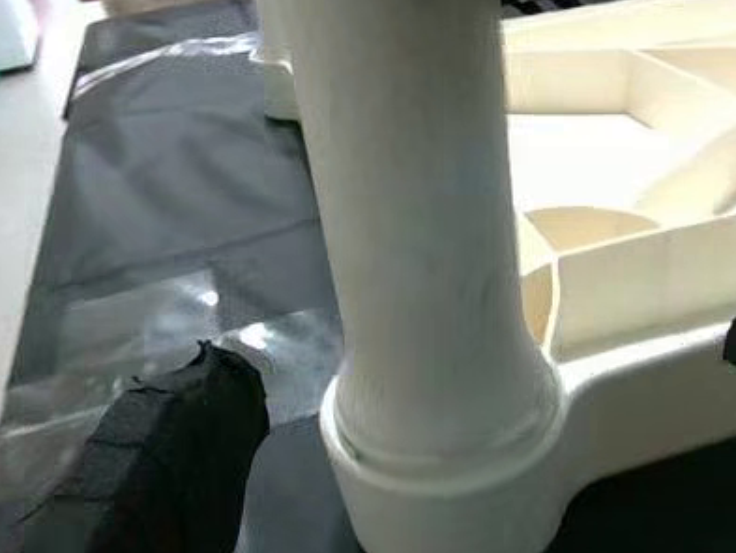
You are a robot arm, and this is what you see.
[request] Depth of the surface at 306,96 from the viewer?
[reply] 5 inches
[request] Determine whether the surface at 633,527 or the surface at 306,381 is closer to the camera.
[reply] the surface at 633,527
[request] i need the depth for the surface at 384,173
[reply] 5 inches
[request] How far is the surface at 279,115 from where the picture was taken?
[reply] 18 inches
[request] Which of these is closer to the viewer: the surface at 62,207 or the surface at 409,420?
[reply] the surface at 409,420
[request] Judging from the image, how far is the surface at 633,527 from the surface at 409,420?
[reply] 3 inches
[request] how far away is the surface at 306,96 from the surface at 306,381
[reply] 5 inches
